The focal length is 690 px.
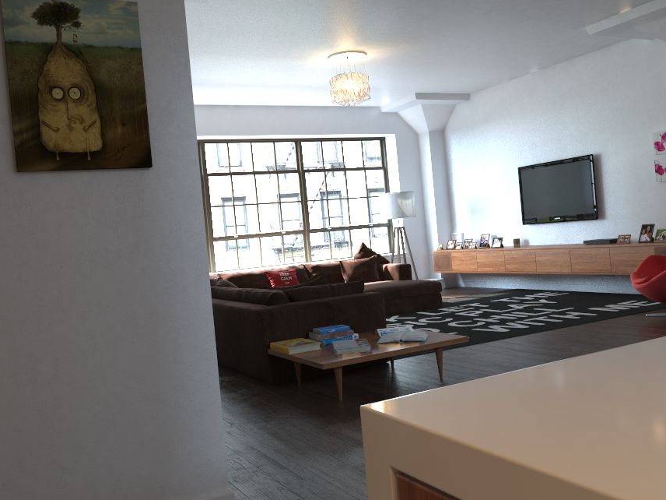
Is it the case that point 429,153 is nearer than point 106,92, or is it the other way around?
point 106,92

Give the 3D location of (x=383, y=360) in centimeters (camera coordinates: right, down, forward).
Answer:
(39, 85, 533)

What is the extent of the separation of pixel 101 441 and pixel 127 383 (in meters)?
0.22

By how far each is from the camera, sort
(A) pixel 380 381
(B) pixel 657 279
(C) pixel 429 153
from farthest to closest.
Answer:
(C) pixel 429 153, (B) pixel 657 279, (A) pixel 380 381

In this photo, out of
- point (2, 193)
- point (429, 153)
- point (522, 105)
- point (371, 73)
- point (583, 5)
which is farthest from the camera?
point (429, 153)

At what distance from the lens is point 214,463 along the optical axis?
2.64m

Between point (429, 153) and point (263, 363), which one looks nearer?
point (263, 363)

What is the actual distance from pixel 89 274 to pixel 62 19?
89cm

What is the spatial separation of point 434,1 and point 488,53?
89.0 inches

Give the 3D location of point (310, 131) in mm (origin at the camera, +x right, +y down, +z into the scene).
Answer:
(-347, -1795, 10427)

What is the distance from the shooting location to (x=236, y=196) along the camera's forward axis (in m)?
10.2

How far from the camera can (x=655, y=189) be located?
311 inches

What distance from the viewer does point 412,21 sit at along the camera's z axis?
6.58 metres

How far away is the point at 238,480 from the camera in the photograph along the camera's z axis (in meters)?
3.02

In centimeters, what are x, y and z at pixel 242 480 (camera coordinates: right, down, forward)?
(-40, 100, 302)

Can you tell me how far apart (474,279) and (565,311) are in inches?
145

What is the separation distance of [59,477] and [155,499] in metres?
0.36

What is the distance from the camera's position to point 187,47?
2.62 meters

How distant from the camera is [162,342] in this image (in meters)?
2.56

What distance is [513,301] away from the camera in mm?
8487

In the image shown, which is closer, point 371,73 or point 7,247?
point 7,247

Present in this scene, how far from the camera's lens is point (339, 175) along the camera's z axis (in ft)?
36.2

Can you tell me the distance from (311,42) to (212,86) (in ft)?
6.59
